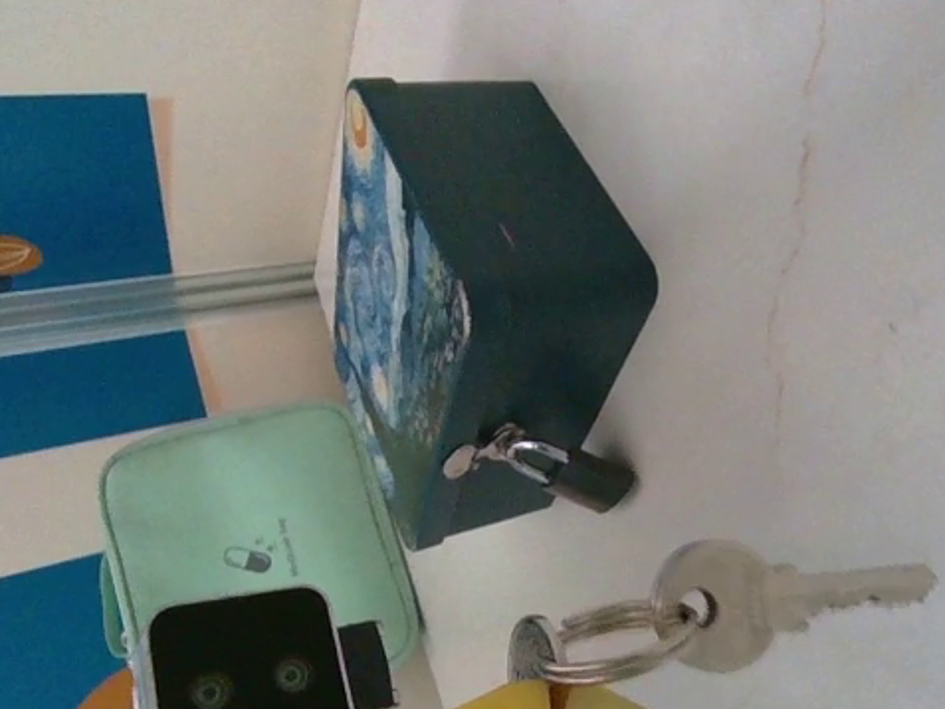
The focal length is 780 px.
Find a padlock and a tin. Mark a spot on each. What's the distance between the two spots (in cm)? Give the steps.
Padlock: pixel (589, 482), depth: about 31.3 cm
Tin: pixel (514, 252), depth: about 25.6 cm
Gap across the image: about 8.3 cm
Depth gap = 31.3 - 25.6 = 5.7 cm
Distance = sqrt(gap across the image^2 + depth gap^2) = sqrt(8.3^2 + 5.7^2) = 10.1 cm
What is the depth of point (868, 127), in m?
0.185
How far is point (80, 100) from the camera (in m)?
0.540
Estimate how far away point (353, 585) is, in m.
0.680
